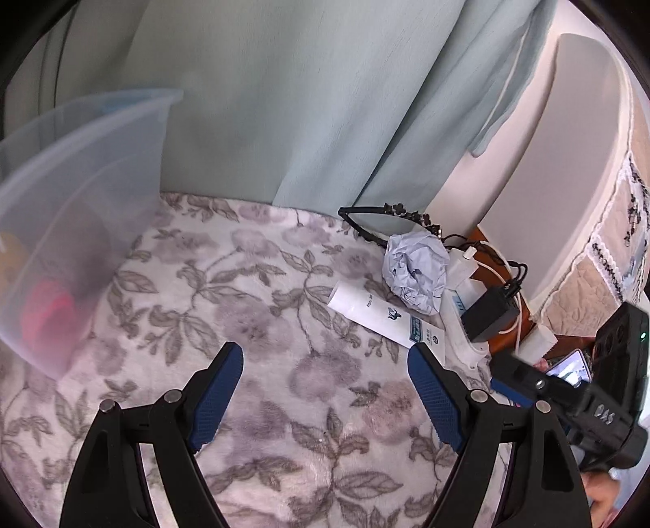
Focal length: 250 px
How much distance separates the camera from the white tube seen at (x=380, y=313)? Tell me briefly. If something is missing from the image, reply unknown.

The white tube seen at (x=380, y=313) sits about 247 mm away.

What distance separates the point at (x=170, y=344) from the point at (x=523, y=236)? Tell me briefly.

approx 436 mm

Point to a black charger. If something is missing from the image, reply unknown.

(x=490, y=313)

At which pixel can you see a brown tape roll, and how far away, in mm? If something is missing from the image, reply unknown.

unknown

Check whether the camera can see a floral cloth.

Yep

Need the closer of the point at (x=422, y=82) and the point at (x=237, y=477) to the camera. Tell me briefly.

Looks like the point at (x=237, y=477).

